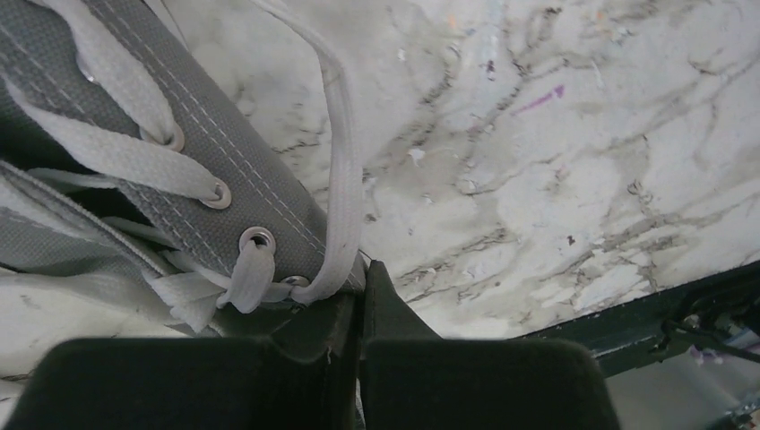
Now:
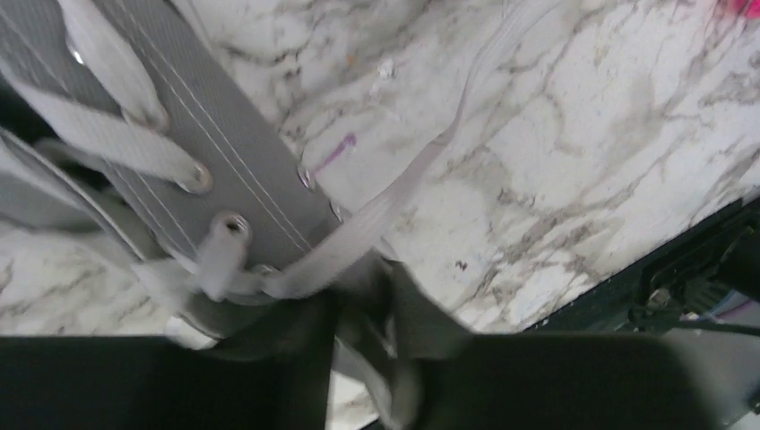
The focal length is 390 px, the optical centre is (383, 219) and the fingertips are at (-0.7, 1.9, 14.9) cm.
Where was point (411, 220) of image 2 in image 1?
[559, 184]
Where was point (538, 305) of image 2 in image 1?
[601, 297]
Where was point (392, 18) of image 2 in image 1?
out of view
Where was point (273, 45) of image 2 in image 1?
out of view
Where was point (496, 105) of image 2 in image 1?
[673, 99]
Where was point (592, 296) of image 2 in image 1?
[640, 304]
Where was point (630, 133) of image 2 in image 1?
[749, 162]
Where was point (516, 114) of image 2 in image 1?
[683, 113]
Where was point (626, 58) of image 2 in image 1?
out of view
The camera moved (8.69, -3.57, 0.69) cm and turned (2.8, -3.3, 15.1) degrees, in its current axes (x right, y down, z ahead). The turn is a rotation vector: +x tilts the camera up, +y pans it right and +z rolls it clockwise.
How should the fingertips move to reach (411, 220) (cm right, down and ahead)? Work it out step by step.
Same point in image 1: (559, 184)
Lens distortion: small
Without the rotation = (559, 184) rotated by (-2.8, 3.3, -15.1) degrees = (572, 154)
Parallax in x = 572 - 411 = 161 px
Pixels from centre = 572 - 383 = 189 px
Depth = (focal length * move right - pixels from centre * move ahead) / parallax = (390 * 8.69 - 189 * 0.69) / 161 = (3389.1 - 130.41) / 161 = 3258.69 / 161 = 20.2 cm
Right of the camera = (x - centre x) * depth / focal length = (411 - 383) * 20.2 / 390 = 1.5 cm
Down from the camera = (y - centre y) * depth / focal length = (220 - 219) * 20.2 / 390 = 0.1 cm
From the fingertips = (right, down, depth) - fingertips = (1.5, 0.1, 20.2) - (-0.7, 1.9, 14.9) = (2.2, -1.8, 5.3) cm
Between the fingers? no
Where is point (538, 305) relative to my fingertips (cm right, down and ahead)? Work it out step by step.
Same point in image 1: (601, 297)
Lens distortion: small
Without the rotation = (601, 297) rotated by (-2.8, 3.3, -15.1) degrees = (649, 255)
Parallax in x = 649 - 538 = 111 px
Pixels from centre = 649 - 383 = 266 px
Depth = (focal length * move right - pixels from centre * move ahead) / parallax = (390 * 8.69 - 266 * 0.69) / 111 = (3389.1 - 183.54) / 111 = 3205.56 / 111 = 28.9 cm
Right of the camera = (x - centre x) * depth / focal length = (538 - 383) * 28.9 / 390 = 11.5 cm
Down from the camera = (y - centre y) * depth / focal length = (305 - 219) * 28.9 / 390 = 6.4 cm
From the fingertips = (right, down, depth) - fingertips = (11.5, 6.4, 28.9) - (-0.7, 1.9, 14.9) = (12.2, 4.5, 14.0) cm
Between the fingers? no
